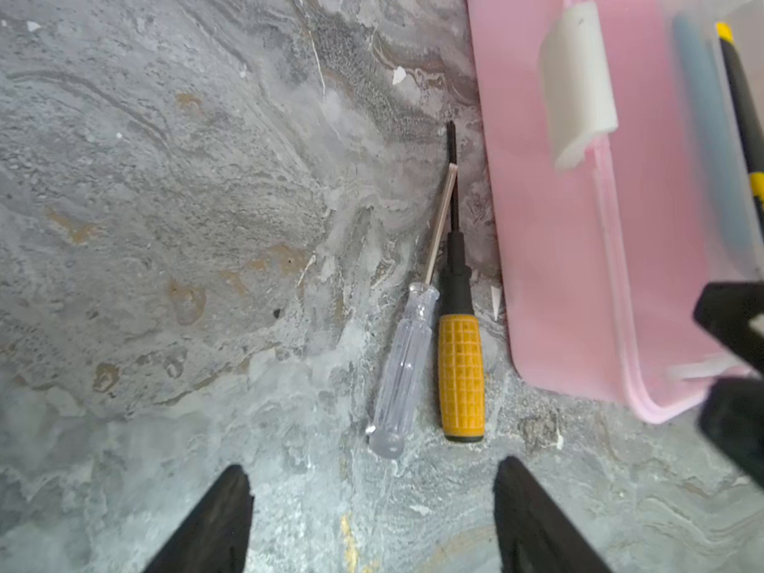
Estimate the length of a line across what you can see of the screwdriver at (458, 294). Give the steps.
Actual size ≈ 12.5 cm
Edges: (456, 182), (462, 441)
Apparent size = √((462 − 456)² + (441 − 182)²) = 259 px
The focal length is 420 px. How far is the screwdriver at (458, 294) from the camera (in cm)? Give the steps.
Depth = focal length × actual size ÷ apparent size = 420 × 12.5 ÷ 259 = 20.3 cm
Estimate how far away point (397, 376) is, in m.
0.191
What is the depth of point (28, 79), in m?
0.141
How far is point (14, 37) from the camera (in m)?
0.141
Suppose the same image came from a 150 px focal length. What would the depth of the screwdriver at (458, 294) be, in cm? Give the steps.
Depth = focal length × actual size ÷ apparent size = 150 × 12.5 ÷ 259 = 7.2 cm
